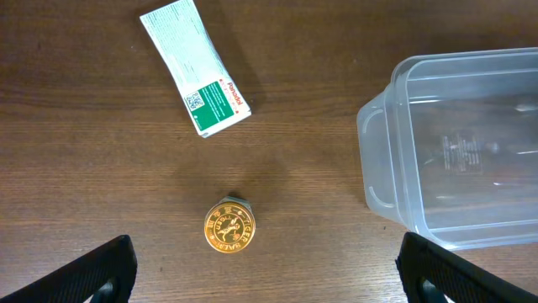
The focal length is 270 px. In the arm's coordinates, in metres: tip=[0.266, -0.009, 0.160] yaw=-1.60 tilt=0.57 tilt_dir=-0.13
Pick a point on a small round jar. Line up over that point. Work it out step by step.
Small round jar: pixel (229, 229)
Where the gripper would land: (257, 207)
Gap right in the image ≈ -0.022 m
Gap up in the image ≈ -0.012 m
Image right, in the arm's axes = (cos(yaw), sin(yaw)) = (cos(-1.60), sin(-1.60)) = (-0.029, -1.000)
Image up, in the arm's axes = (-sin(yaw), cos(yaw)) = (1.000, -0.029)
Move = gap right × image right + gap up × image up = -0.022 × (-0.029, -1.000) + (-0.012) × (1.000, -0.029) = (-0.011, 0.022) m
New position = tip + move = (0.266, -0.009) + (-0.011, 0.022) = (0.255, 0.013) m
Distance to move = √((-0.011)² + 0.022²) = 0.025 m
Already lined up (within 0.02 m)? 0.025 ≥ 0.02, so no
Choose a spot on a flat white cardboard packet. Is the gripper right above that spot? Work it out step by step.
Flat white cardboard packet: pixel (195, 67)
Where the gripper would land: (257, 207)
Gap right in the image ≈ -0.058 m
Gap up in the image ≈ 0.124 m
Image right, in the arm's axes = (cos(yaw), sin(yaw)) = (cos(-1.60), sin(-1.60)) = (-0.029, -1.000)
Image up, in the arm's axes = (-sin(yaw), cos(yaw)) = (1.000, -0.029)
Move = gap right × image right + gap up × image up = -0.058 × (-0.029, -1.000) + 0.124 × (1.000, -0.029) = (0.126, 0.054) m
New position = tip + move = (0.266, -0.009) + (0.126, 0.054) = (0.392, 0.045) m
Distance to move = √(0.126² + 0.054²) = 0.137 m
Lined up (within 0.02 m)? 0.137 ≥ 0.02, so no
